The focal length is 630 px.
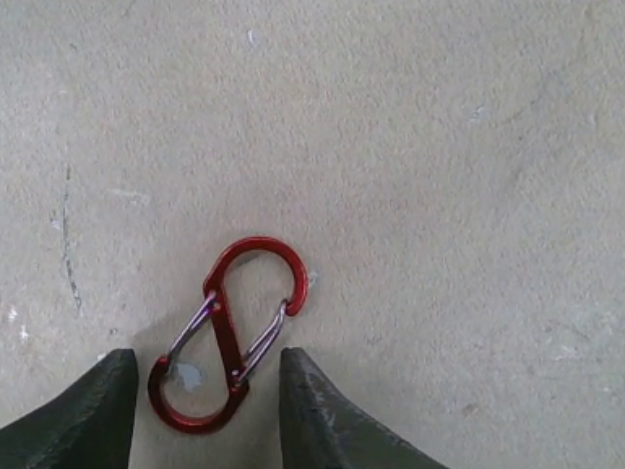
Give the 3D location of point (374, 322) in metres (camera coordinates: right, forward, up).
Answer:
(0.014, 0.153, -0.021)

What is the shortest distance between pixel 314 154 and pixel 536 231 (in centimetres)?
5.5

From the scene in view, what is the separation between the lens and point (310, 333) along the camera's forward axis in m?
0.152

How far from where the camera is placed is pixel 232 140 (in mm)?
149

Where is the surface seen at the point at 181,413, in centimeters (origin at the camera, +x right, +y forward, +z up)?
(-3.2, 15.0, -4.4)

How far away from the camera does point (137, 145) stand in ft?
0.484

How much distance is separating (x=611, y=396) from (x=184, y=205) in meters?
0.112

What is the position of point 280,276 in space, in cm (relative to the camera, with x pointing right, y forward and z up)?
(-0.8, 15.1, -1.0)

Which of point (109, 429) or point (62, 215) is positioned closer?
point (109, 429)

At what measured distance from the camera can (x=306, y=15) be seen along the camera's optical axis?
0.491 feet

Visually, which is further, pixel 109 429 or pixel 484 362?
pixel 484 362

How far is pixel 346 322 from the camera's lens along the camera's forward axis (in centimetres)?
15.3

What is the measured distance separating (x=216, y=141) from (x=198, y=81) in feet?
0.048

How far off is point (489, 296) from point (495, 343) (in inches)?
0.45

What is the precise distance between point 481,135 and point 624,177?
35 millimetres

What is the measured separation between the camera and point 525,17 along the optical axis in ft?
0.503

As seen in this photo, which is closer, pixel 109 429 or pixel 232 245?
pixel 109 429

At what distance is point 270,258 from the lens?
151 mm

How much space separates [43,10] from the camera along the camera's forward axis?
145 mm

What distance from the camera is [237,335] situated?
0.494ft

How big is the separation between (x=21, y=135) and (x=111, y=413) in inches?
2.96
